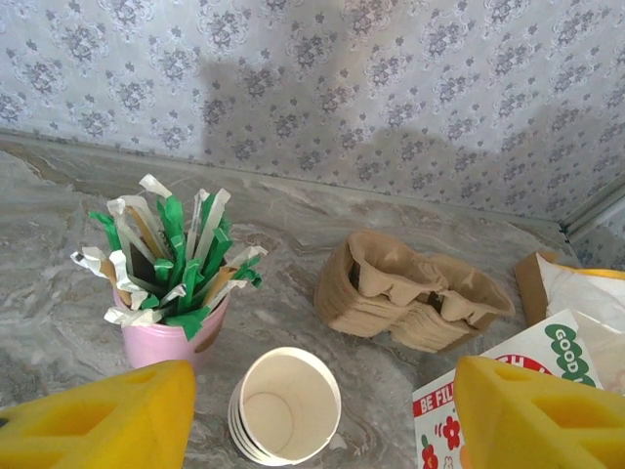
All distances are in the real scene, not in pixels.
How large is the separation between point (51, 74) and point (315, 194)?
0.428 meters

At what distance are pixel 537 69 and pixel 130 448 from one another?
69.5 centimetres

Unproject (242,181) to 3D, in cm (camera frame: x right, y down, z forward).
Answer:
(-12.8, -9.2, 65.7)

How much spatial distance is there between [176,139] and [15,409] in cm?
61.6

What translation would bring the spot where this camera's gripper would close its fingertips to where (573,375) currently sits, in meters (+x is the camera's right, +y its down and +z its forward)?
(0.205, 0.078, 0.212)

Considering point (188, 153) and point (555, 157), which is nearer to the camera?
point (188, 153)

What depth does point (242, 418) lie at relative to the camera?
29.9 cm

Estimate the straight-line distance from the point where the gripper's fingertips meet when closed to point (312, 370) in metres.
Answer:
0.273

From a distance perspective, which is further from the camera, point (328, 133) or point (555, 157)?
point (555, 157)

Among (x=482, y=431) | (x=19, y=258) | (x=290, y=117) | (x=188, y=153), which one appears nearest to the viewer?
(x=482, y=431)

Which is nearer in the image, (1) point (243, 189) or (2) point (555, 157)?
(1) point (243, 189)

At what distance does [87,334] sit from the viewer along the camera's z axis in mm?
443

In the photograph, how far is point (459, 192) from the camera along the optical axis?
79.6cm

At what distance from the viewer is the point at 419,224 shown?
0.731 meters

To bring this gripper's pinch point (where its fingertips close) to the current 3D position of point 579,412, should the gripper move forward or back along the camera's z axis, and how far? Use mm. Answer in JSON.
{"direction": "back", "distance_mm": 23}

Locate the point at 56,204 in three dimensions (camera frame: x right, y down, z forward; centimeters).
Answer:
(-36.3, -4.2, 52.7)

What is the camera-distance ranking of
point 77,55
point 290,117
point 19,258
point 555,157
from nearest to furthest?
point 19,258
point 77,55
point 290,117
point 555,157

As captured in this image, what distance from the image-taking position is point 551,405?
7.0 centimetres

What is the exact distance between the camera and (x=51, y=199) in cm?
53.0

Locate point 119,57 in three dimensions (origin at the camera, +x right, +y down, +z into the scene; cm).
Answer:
(-26.6, -23.9, 51.0)

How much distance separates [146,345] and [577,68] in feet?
2.306

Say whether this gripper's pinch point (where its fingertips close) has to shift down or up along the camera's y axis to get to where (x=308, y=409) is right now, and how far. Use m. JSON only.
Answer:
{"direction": "down", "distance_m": 0.139}

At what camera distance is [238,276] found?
32.7 cm

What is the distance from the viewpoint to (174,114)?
1.930 ft

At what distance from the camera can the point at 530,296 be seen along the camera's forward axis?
2.200ft

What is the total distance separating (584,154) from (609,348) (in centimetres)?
52.9

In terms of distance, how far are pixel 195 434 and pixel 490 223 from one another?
67.3cm
